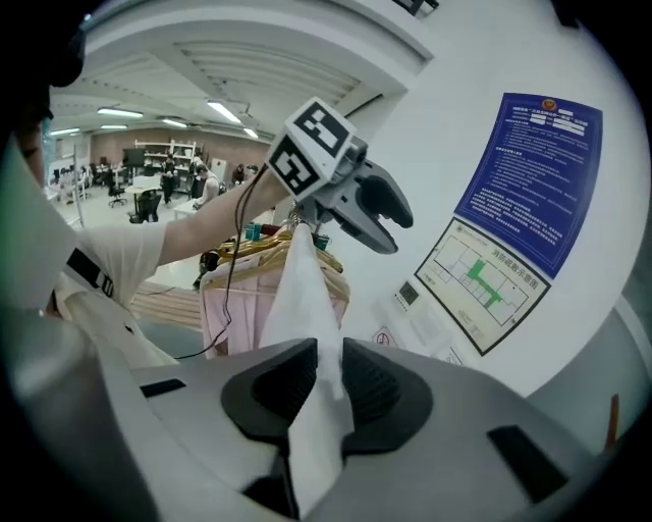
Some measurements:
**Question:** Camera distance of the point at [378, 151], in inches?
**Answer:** I'd estimate 29.7 in.

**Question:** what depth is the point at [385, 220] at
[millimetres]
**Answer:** About 626 mm.

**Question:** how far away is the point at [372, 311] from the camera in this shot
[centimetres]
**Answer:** I'd estimate 60.8 cm.

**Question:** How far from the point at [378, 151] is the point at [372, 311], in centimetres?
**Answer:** Roughly 86.5 cm in a straight line.

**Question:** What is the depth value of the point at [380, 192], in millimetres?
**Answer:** The depth is 207 mm.

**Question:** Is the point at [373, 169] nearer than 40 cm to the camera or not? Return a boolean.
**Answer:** True

